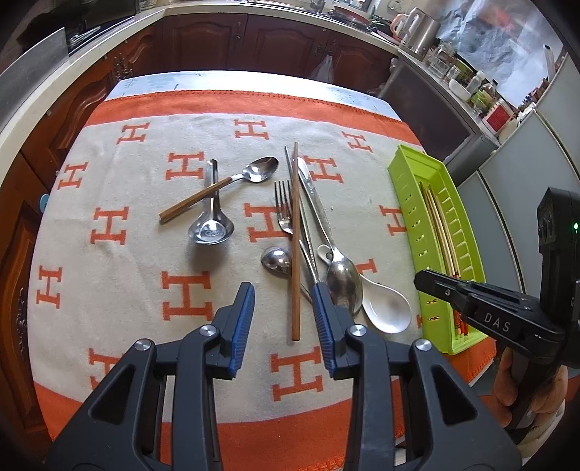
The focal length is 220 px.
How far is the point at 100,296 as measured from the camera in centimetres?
15.0

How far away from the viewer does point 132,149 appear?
23.2 centimetres

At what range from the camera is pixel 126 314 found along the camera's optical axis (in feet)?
0.499

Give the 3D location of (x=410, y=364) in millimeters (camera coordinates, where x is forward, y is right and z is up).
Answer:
(57, 44, -47)

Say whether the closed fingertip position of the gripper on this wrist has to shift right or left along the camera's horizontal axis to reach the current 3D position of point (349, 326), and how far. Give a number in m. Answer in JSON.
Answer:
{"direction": "right", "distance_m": 0.026}

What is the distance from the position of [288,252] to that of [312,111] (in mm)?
267

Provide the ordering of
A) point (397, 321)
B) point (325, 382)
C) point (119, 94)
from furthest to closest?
1. point (119, 94)
2. point (397, 321)
3. point (325, 382)

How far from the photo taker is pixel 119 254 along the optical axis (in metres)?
0.174

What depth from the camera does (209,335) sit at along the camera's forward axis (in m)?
0.075

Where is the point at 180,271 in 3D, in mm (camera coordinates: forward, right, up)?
(185, -94, -40)

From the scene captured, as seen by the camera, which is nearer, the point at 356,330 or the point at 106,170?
the point at 356,330

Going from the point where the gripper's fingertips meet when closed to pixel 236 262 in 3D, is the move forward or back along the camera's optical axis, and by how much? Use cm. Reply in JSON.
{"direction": "forward", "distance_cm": 7.2}

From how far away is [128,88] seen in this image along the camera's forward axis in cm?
29.9

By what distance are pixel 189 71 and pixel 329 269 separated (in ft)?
1.530

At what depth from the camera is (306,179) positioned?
26.8cm

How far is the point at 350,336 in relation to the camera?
0.234 feet

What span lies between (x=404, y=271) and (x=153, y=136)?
0.373 metres

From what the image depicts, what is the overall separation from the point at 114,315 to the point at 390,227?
1.075ft

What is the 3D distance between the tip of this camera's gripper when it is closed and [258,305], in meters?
0.071

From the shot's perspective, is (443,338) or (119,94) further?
(119,94)

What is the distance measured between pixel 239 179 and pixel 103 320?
21.0cm

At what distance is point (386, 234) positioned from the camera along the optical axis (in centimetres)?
26.2

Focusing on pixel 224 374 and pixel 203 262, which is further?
pixel 203 262

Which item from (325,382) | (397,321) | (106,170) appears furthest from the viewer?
(106,170)

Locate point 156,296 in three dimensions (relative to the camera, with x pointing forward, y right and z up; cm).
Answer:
(16.8, -11.4, -6.1)

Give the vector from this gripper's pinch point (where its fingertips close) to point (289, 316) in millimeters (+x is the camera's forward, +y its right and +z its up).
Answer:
(60, 5, -45)

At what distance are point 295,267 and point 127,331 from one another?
0.169 metres
